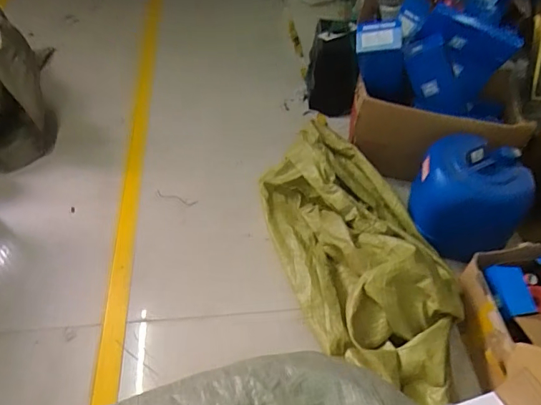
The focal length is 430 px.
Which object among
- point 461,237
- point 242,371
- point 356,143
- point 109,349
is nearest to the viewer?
point 242,371

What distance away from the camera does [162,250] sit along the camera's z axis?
150.3cm

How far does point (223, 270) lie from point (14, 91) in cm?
93.2

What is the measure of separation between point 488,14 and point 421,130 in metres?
0.518

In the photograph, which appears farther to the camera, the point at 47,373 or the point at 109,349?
the point at 109,349

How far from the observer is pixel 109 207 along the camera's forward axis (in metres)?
1.423

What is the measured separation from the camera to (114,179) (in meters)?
1.469

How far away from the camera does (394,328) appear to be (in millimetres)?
1044

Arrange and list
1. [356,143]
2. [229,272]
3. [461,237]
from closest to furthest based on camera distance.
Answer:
1. [461,237]
2. [229,272]
3. [356,143]

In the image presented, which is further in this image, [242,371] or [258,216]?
[258,216]

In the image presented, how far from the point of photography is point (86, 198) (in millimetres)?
1436

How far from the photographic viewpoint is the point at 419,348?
39.68 inches

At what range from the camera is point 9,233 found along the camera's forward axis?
4.513 ft

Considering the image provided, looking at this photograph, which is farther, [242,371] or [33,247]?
[33,247]

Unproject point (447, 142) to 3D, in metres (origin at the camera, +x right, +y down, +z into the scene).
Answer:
(0.522, -0.175, 1.279)

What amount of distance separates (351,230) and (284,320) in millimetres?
322

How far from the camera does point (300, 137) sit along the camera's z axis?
1.585 meters

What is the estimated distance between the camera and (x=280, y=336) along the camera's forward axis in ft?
3.687

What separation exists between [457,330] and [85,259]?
42.65 inches

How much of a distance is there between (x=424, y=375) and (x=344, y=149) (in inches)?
30.22

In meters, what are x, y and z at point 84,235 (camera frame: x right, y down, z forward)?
(-0.593, 0.104, 1.368)

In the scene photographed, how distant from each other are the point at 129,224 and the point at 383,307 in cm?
81.4

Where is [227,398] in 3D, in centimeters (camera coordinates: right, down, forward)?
(-6.4, 29.0, 62.8)
